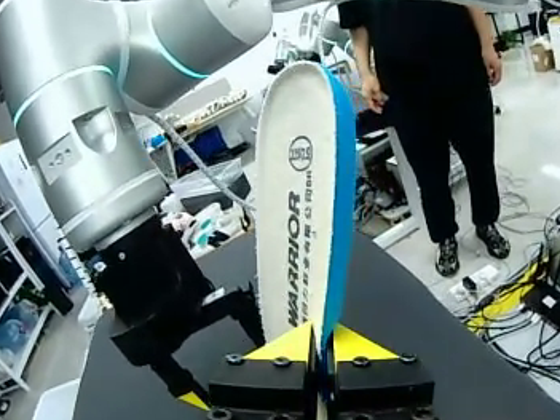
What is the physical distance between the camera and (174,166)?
14.654 ft

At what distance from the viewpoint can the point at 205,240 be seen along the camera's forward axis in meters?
1.341

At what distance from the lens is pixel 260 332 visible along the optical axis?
29.0 centimetres

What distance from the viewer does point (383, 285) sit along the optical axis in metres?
0.476

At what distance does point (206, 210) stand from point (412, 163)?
101.0cm

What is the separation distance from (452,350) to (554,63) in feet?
14.436

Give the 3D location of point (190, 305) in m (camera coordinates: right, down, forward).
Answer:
(-0.068, 0.071, 0.238)

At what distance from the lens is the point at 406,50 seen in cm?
95.3

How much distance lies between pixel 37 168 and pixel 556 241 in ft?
4.145

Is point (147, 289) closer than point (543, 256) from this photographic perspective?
Yes

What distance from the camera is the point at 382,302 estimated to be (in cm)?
44.8

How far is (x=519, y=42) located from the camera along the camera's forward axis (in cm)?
390.1

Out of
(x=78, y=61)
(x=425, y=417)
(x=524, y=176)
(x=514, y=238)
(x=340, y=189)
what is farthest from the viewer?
(x=524, y=176)

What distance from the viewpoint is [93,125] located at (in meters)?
0.216

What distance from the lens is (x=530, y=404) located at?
219mm

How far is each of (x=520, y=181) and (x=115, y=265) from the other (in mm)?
2114

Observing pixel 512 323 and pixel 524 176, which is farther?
pixel 524 176

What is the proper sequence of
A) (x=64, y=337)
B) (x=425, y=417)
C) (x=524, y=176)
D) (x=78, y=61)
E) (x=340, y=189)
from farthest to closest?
1. (x=64, y=337)
2. (x=524, y=176)
3. (x=78, y=61)
4. (x=340, y=189)
5. (x=425, y=417)

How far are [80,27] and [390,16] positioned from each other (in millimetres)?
978

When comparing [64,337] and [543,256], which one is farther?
[64,337]

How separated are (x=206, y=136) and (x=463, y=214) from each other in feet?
11.595

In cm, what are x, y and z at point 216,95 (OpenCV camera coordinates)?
(-91.9, -158.8, 447.1)

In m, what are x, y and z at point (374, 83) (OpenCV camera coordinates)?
(0.335, -0.463, 1.139)
